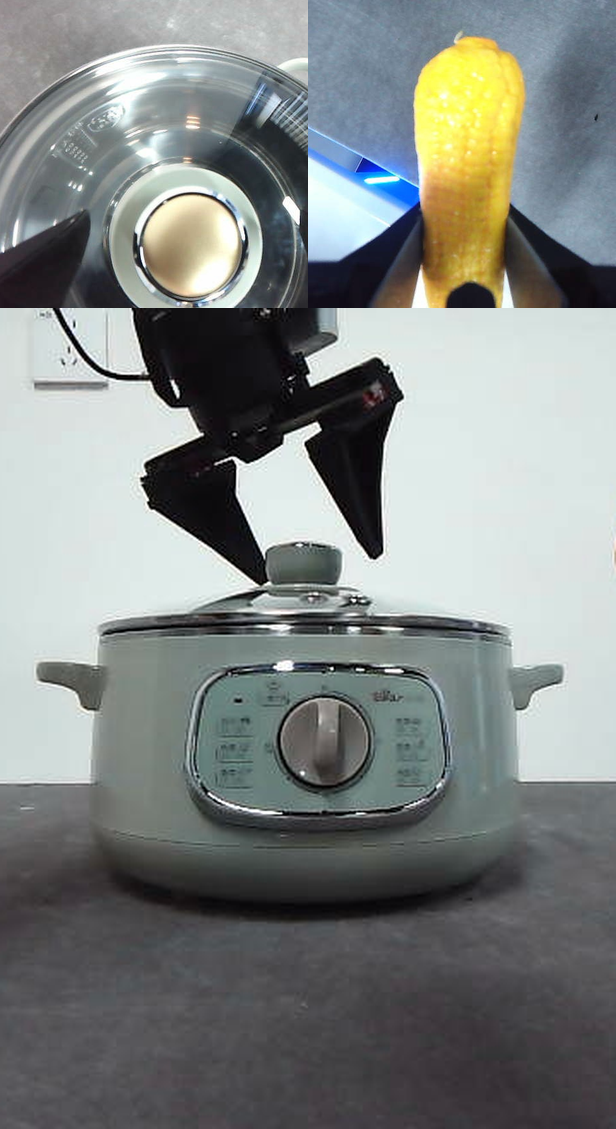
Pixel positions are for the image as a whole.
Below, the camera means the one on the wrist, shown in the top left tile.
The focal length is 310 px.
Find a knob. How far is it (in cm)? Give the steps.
Pixel: (190, 245)
Endpoints: (155, 210), (228, 279)
Size in the image = √((228 − 155)² + (279 − 210)²) = 100 px
Actual size ≈ 4.2 cm
Depth = focal length × actual size ÷ size in the image = 310 × 4.2 ÷ 100 = 13.0 cm
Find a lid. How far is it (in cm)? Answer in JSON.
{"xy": [177, 128], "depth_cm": 21.9}
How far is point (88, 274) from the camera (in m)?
0.18
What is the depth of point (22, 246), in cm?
9.8
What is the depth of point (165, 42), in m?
0.35
